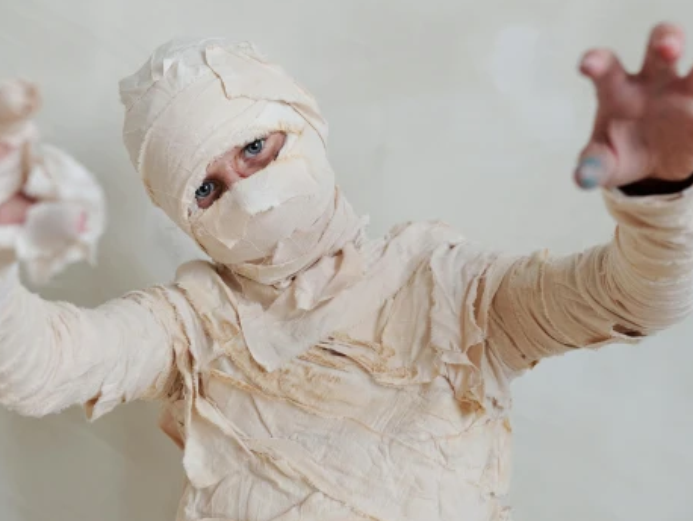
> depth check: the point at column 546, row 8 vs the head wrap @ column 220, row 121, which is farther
point at column 546, row 8
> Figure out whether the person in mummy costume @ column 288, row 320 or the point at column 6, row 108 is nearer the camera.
point at column 6, row 108
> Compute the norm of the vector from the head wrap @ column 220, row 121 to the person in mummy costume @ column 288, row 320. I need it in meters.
0.2
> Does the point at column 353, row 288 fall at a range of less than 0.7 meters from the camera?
nope
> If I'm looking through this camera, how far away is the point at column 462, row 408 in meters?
1.5
